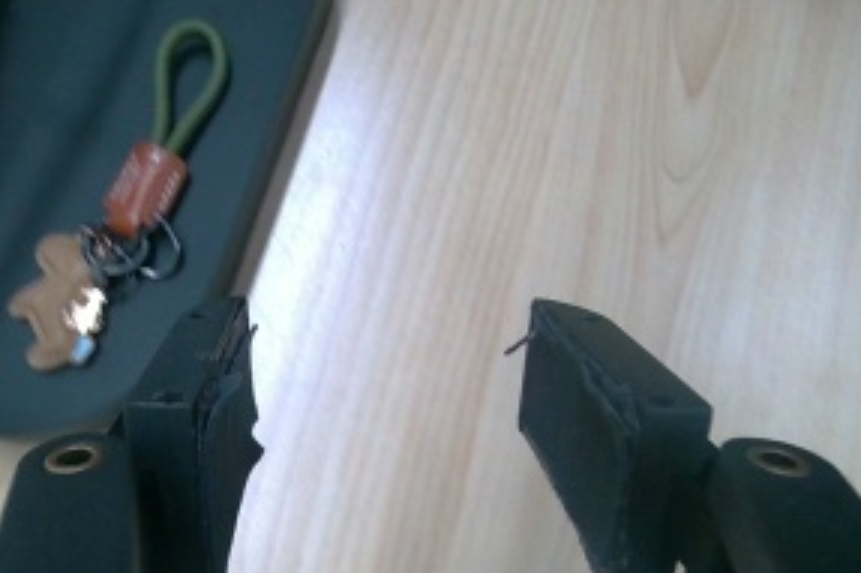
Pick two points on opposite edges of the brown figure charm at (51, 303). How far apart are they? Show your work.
Real span ≈ 3.3 cm
Edges: (18, 316), (94, 288)
Span in the image = √((94 - 18)² + (316 - 288)²) = 81 px
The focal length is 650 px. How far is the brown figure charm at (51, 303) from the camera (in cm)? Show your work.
Distance = focal length × real span / span in the image = 650 × 3.3 / 81 = 26.5 cm
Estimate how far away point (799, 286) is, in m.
0.264
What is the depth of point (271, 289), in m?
0.269
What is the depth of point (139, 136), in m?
0.287
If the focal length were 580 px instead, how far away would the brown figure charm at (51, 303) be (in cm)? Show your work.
Distance = focal length × real span / span in the image = 580 × 3.3 / 81 = 23.6 cm
